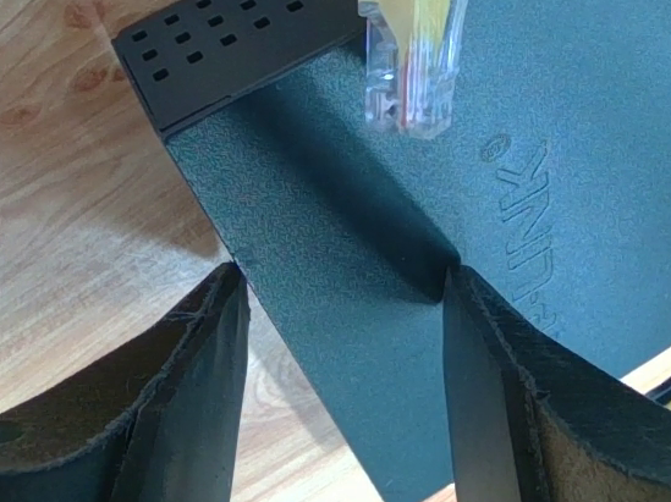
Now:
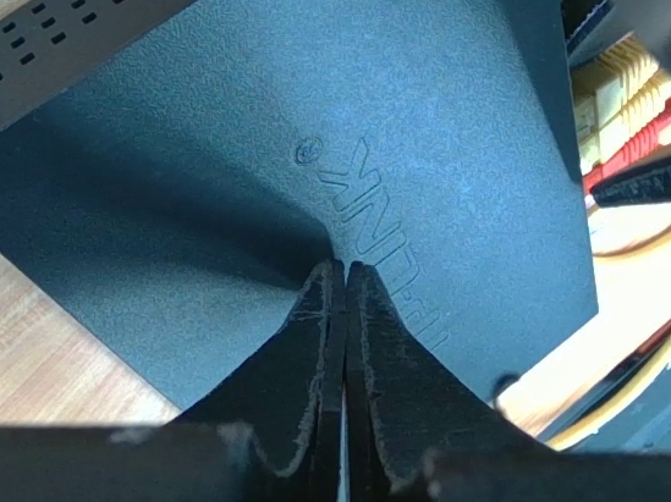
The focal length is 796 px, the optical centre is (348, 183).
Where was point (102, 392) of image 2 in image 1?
hidden
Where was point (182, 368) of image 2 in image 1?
[329, 318]
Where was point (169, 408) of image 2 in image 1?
[272, 359]
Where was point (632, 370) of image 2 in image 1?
out of view
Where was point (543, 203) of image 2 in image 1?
out of view
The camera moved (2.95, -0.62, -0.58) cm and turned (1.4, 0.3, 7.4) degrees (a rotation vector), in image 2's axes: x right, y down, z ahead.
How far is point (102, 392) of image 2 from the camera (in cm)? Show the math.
Same point in image 1: hidden, so can't triangulate
Depth by eye ~ 17.4 cm
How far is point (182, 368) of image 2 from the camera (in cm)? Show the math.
Same point in image 1: (329, 318)
Lens distortion: small
With the camera's turn undone = (329, 318) rotated by (-1.4, -0.3, -7.4) degrees = (344, 340)
Shift in x = 344 - 182 = 162 px
Pixels from centre = 344 - 348 = -4 px
Depth = (focal length * move right - pixels from centre * move ahead) / shift = (796 * 2.95 - (-4) * (-0.58)) / 162 = (2348.2 - 2.32) / 162 = 2345.88 / 162 = 14.5 cm
